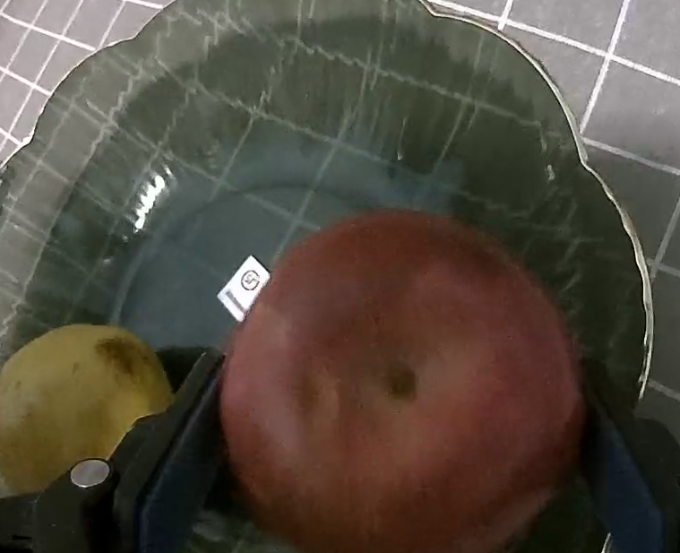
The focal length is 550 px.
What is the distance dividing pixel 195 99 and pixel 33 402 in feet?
0.456

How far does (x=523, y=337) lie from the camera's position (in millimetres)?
85

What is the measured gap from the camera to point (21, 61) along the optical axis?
0.927ft

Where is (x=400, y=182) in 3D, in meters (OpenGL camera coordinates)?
(0.021, 0.032, -0.187)

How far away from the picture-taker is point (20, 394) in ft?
0.499

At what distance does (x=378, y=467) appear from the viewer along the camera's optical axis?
0.082m

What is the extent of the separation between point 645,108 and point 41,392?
21.3cm

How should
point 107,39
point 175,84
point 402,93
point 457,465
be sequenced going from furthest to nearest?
point 107,39 → point 175,84 → point 402,93 → point 457,465

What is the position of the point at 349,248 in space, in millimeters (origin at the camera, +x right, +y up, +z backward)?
(2, 5, -92)

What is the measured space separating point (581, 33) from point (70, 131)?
22.2 centimetres

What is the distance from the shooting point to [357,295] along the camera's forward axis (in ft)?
0.283

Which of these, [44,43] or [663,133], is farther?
[44,43]

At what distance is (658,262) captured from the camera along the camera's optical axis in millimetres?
142

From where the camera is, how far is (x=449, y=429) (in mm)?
81

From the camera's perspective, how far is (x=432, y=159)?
18.2cm

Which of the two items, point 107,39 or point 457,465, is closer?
point 457,465

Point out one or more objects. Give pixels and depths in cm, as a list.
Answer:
- plate (288, 67): 20.9 cm
- pear (77, 417): 15.3 cm
- red apple (404, 394): 8.2 cm

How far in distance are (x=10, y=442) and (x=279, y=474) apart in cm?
11.7
